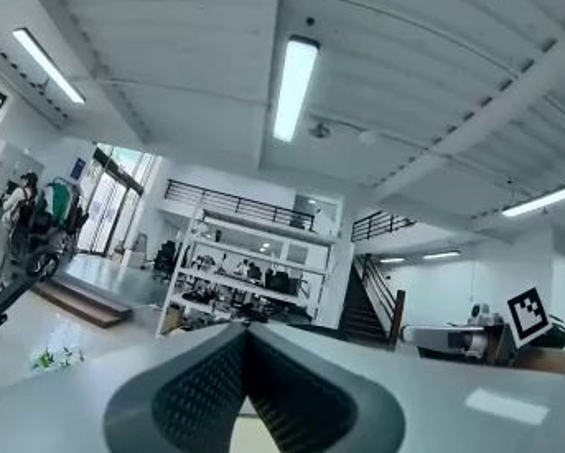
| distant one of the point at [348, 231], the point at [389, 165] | the point at [348, 231] |
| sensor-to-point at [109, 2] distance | 1.22m |
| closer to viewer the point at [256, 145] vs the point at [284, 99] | the point at [284, 99] |
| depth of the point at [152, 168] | 5.21m |
